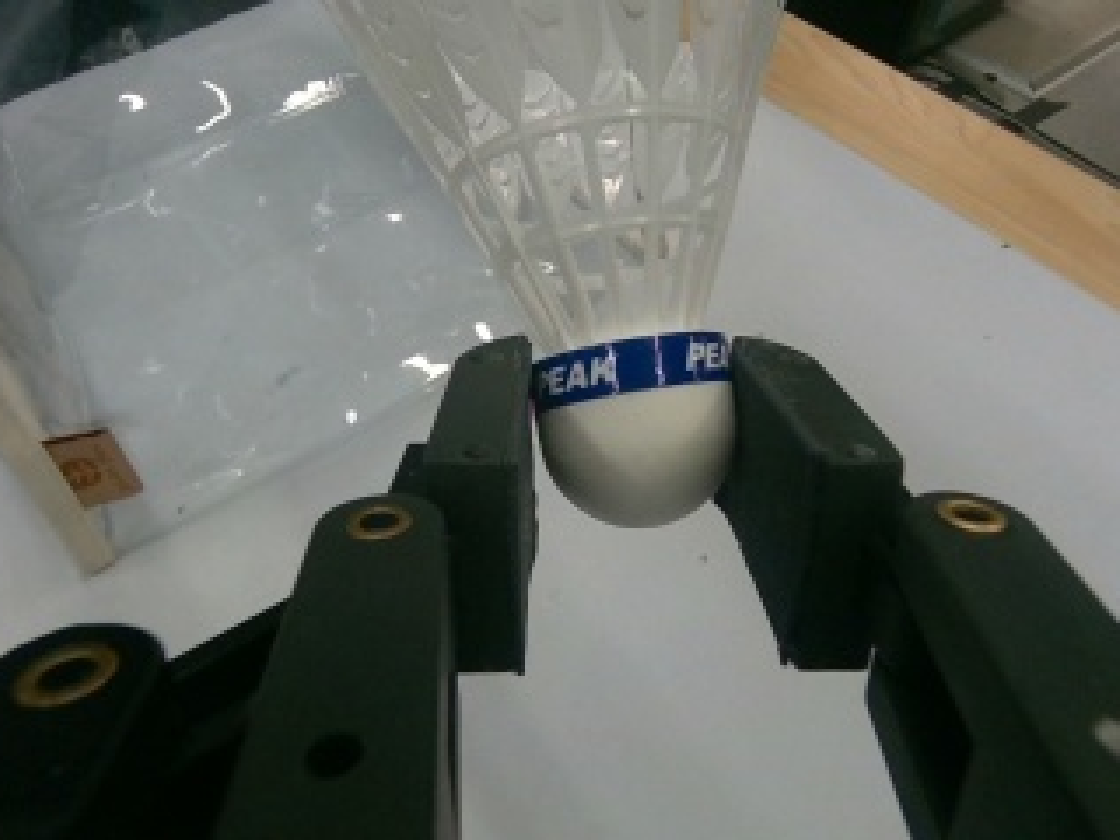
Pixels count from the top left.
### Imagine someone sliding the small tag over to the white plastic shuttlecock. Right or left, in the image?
Right.

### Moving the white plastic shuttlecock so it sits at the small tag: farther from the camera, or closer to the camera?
Farther.

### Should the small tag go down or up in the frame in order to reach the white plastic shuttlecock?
Up.

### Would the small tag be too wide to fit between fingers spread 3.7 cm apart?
No.

